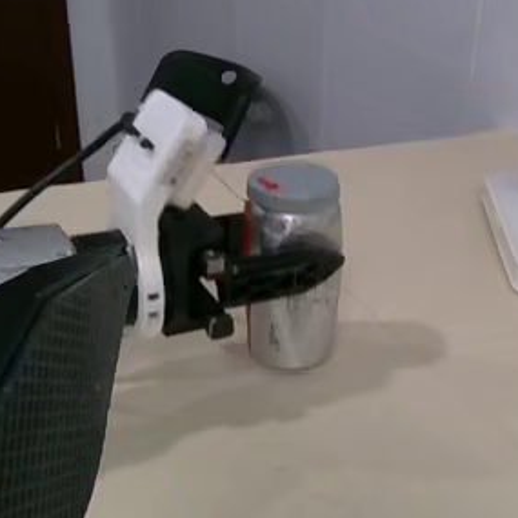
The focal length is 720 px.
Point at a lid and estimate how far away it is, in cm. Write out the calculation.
Position in the image: (284, 186)
Endpoints: (248, 188), (338, 188)
Size in the image = 338 − 248 = 90 px
Real size ≈ 4.7 cm
Depth = focal length × real size ÷ size in the image = 720 × 4.7 ÷ 90 = 37.6 cm
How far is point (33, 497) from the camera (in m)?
0.068
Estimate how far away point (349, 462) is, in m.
0.349
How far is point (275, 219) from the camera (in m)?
0.361
